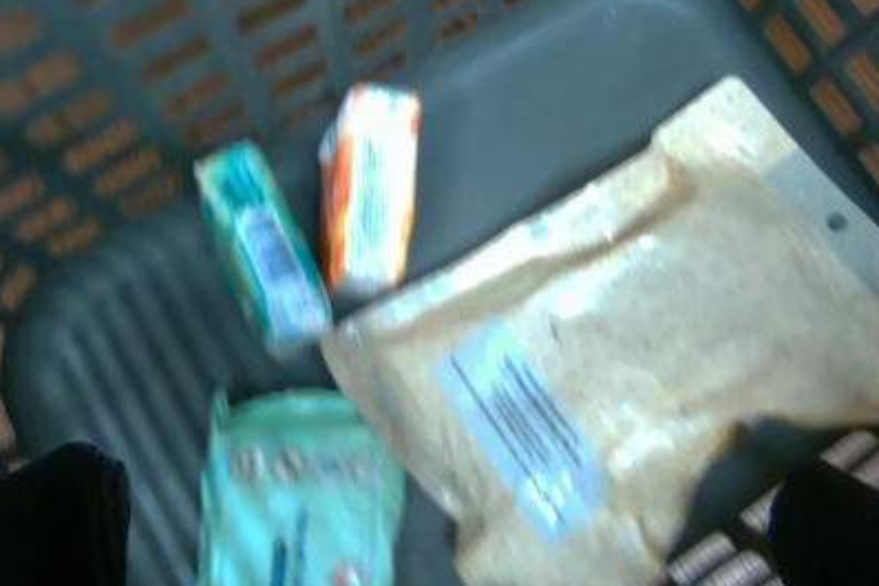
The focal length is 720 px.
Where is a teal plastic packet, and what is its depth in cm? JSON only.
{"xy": [301, 474], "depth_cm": 27.6}
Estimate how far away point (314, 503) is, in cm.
27.3
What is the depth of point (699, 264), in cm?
27.9
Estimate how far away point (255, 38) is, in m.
0.242
